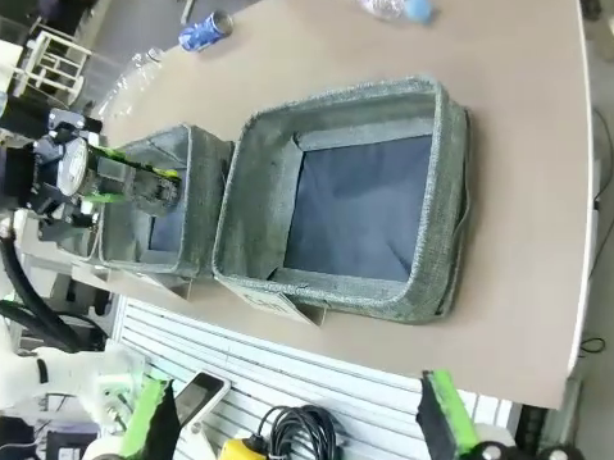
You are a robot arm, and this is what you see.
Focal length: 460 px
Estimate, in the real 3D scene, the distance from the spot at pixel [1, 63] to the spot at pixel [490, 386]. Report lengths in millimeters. That's roughly 5759 millimeters.
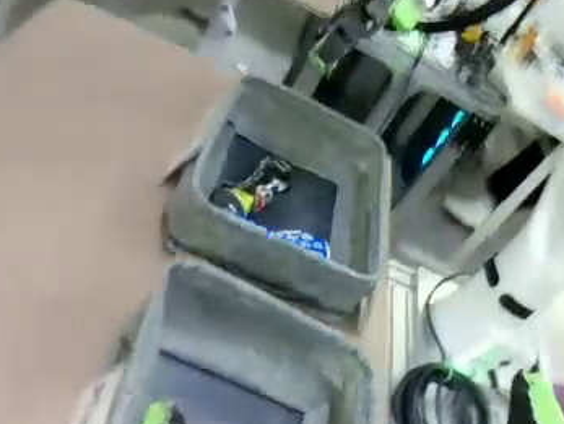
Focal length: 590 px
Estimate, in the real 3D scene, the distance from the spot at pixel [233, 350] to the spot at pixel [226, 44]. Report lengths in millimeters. That's roughly 1547 millimeters.
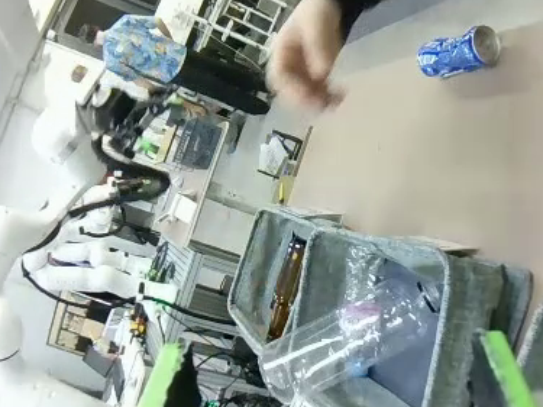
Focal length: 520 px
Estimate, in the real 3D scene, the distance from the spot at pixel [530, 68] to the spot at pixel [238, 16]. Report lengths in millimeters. That's roughly 5075 millimeters.
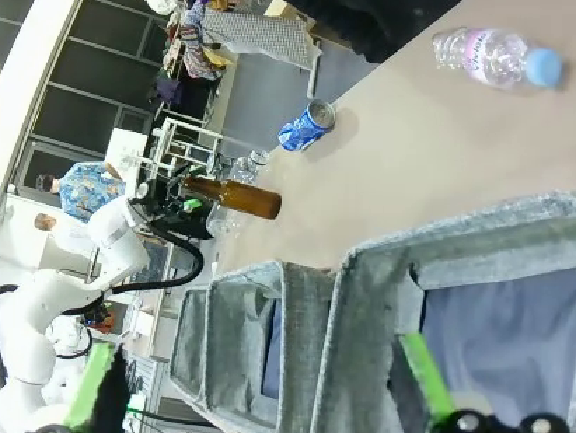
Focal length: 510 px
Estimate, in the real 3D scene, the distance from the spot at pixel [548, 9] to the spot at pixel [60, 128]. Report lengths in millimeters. That's roughly 6586 millimeters.
